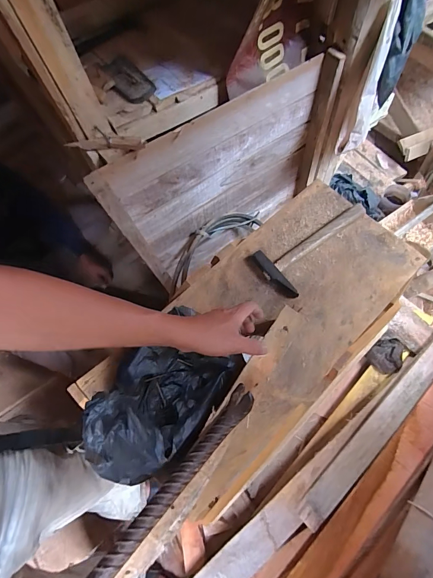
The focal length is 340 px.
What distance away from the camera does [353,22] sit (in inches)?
24.83

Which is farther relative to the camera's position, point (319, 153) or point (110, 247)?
point (110, 247)

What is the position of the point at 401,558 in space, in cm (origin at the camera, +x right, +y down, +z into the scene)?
(43.7, 63.4, 80.2)

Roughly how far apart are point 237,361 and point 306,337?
14.9 centimetres

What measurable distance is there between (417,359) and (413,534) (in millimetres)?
457

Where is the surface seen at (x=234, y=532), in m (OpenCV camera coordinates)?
(0.053, 0.680, 0.978)

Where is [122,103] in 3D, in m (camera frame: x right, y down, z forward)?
(-0.189, -0.376, 0.681)

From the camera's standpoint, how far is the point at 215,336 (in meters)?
0.437

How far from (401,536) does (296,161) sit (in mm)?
1051

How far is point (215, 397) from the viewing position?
52.7 cm

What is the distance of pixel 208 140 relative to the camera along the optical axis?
73.7cm

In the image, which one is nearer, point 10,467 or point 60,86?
point 10,467

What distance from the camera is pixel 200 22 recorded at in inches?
33.77

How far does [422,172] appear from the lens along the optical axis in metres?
1.806

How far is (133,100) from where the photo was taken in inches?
26.86

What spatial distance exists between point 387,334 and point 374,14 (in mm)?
877

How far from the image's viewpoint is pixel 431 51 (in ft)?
4.517

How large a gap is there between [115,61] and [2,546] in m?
0.865

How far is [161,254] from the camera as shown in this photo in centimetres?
101.6

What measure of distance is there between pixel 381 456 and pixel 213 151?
947 millimetres

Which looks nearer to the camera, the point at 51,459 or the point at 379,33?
the point at 51,459

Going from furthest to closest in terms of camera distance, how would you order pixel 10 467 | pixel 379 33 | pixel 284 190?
pixel 284 190 > pixel 379 33 > pixel 10 467

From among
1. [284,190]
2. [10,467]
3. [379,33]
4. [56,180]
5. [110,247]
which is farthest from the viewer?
[56,180]
